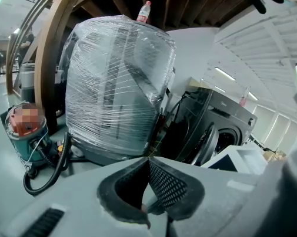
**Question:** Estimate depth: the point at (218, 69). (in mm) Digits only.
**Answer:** 2936

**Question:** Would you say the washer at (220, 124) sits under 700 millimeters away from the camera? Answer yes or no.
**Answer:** Yes

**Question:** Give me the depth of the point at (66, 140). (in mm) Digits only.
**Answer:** 454

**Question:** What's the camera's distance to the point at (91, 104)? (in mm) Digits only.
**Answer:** 446

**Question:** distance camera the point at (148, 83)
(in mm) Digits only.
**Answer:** 450

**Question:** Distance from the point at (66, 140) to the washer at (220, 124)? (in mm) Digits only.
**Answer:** 1019

